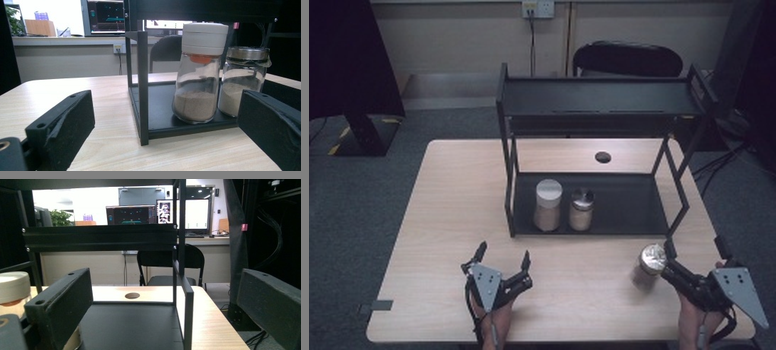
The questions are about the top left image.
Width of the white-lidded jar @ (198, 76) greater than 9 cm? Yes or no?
no
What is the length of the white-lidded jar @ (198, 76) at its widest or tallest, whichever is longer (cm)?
14.6 cm
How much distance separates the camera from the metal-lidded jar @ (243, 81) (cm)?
25.8 cm
